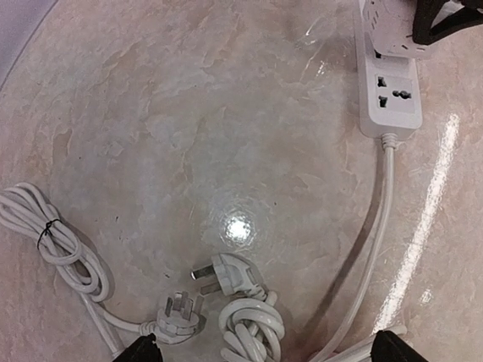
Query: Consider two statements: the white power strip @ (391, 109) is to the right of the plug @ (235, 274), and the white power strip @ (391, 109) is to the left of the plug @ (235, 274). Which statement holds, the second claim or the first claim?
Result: the first claim
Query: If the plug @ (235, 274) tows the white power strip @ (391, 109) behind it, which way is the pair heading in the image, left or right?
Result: left
